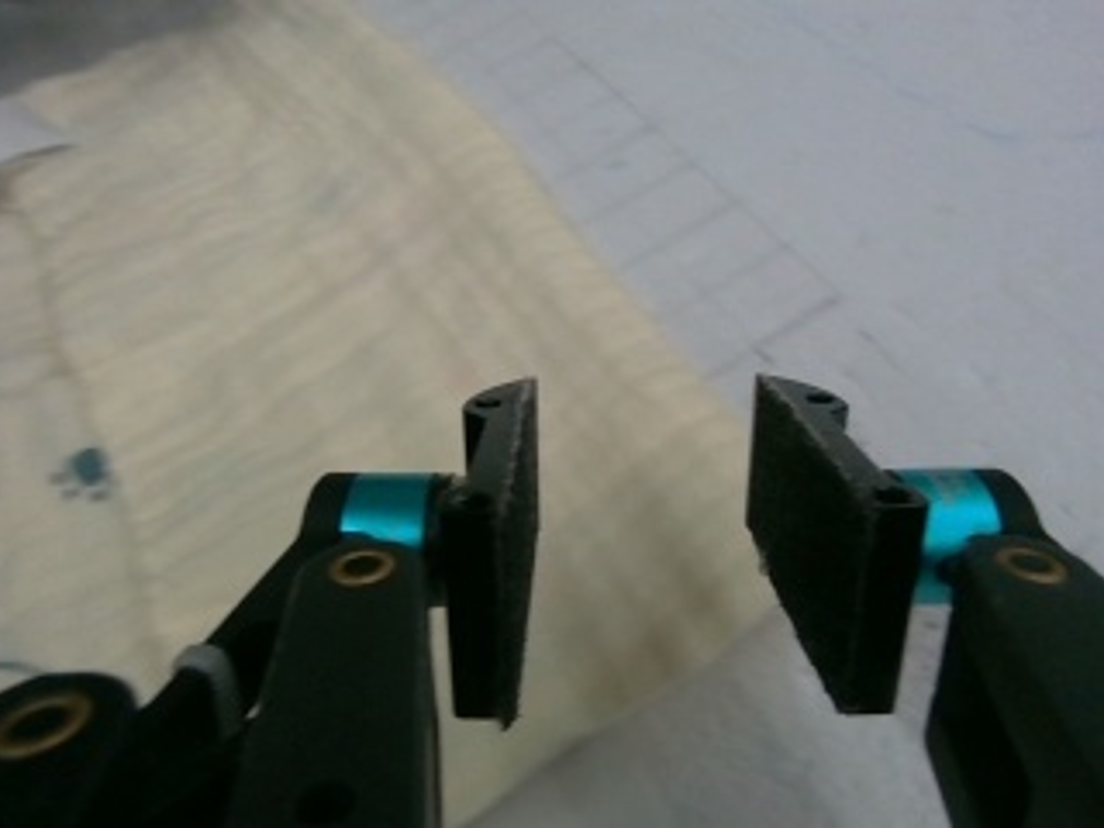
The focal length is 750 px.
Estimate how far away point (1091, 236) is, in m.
0.169
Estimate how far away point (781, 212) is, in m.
0.189
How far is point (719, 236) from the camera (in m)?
0.189
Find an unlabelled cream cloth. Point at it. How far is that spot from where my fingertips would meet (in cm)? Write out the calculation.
Where the fingertips would meet: pixel (627, 457), depth ≈ 11.2 cm
Unlabelled cream cloth: pixel (260, 274), depth ≈ 21.2 cm
Ahead = object depth − fingertip depth = 21.2 − 11.2 = 10.0 cm
Right of the fingertips ≈ -9.6 cm
Down from the fingertips ≈ -4.6 cm
Total distance = √(ahead² + right² + down²) = √(10.0² + (-9.6)² + (-4.6)²) = 14.6 cm
